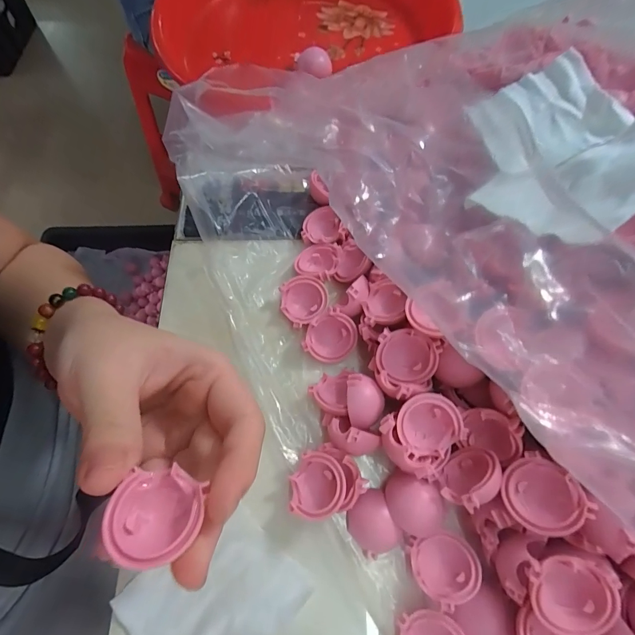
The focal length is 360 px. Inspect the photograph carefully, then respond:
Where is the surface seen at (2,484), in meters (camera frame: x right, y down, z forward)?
(-0.246, 0.131, 0.259)

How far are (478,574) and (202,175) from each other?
0.260 meters

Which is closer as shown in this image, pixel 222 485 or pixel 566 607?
pixel 222 485

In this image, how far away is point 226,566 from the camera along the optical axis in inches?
6.63

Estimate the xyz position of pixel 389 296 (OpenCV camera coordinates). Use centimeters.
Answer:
(4.0, -1.1, 20.9)

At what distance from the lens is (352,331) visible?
0.210 meters

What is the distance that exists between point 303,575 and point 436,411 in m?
0.103

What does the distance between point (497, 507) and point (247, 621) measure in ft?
0.415

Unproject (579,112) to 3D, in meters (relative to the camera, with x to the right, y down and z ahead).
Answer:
(0.131, -0.102, 0.198)

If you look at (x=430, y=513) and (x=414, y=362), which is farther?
(x=414, y=362)

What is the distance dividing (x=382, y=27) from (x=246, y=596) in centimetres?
45.7

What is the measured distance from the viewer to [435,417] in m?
0.179

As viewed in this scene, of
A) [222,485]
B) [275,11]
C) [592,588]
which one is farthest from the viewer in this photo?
[275,11]

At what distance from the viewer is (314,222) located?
25.0 cm

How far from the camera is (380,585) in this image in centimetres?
17.2

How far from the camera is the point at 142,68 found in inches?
31.36

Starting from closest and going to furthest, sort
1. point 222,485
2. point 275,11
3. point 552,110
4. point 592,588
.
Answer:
point 222,485
point 592,588
point 552,110
point 275,11

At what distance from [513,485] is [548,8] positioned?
0.319 meters

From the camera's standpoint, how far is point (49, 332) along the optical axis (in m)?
0.202

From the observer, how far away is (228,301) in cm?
22.8

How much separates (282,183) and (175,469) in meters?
0.220

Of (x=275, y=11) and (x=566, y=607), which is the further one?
(x=275, y=11)

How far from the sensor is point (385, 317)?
0.195 m
